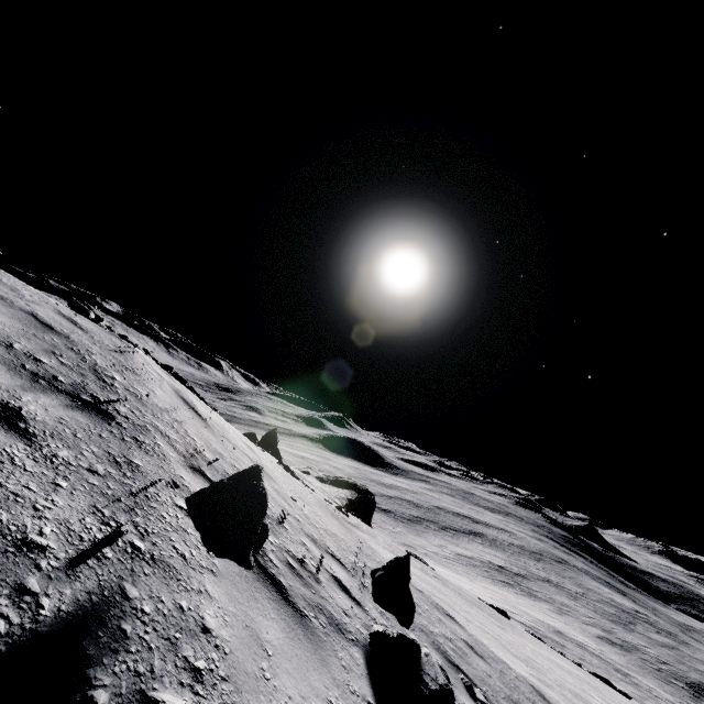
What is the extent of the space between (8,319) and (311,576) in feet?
15.6

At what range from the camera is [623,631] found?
4619cm

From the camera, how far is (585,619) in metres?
45.3

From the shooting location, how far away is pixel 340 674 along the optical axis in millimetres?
2812

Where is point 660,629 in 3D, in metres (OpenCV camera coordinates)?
(47.55, 42.81, 54.25)

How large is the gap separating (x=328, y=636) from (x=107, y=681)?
7.29 ft

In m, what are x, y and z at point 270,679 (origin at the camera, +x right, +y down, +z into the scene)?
(-0.50, 1.98, 2.13)

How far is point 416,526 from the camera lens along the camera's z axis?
6775cm

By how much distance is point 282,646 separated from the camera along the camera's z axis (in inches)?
98.9

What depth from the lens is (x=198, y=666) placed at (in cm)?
186

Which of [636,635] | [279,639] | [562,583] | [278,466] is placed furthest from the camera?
[562,583]

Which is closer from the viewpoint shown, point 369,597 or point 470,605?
point 369,597

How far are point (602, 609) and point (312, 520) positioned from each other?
70.1m

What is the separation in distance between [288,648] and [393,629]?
3.14 m

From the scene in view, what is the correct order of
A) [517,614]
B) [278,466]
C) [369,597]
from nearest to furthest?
1. [369,597]
2. [278,466]
3. [517,614]

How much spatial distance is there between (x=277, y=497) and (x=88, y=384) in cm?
344

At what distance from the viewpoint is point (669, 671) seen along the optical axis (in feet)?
126

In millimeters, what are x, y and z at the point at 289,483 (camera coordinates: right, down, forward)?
(-1461, 3090, 8273)

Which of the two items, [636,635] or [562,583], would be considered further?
[562,583]

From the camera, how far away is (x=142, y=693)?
1.56 m

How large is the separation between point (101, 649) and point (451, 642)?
6.78 meters

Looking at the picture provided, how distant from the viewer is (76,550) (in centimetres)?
190

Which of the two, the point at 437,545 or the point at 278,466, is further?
the point at 437,545
